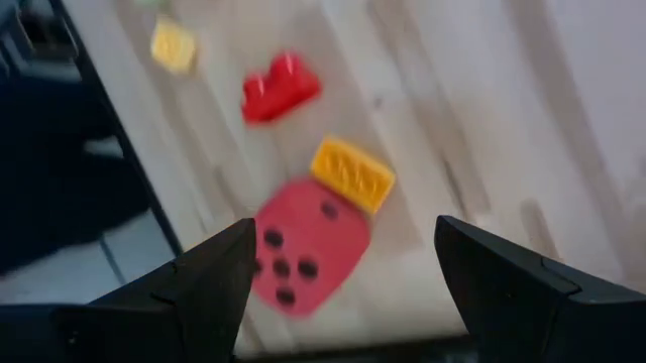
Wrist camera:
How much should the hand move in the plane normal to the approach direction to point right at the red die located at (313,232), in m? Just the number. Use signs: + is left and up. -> 0.016, -0.059
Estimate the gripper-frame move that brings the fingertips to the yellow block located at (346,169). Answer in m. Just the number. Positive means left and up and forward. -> -0.009, -0.029, 0.152
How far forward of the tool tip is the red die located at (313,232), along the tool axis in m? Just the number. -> 0.106
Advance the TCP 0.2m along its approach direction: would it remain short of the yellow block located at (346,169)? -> No
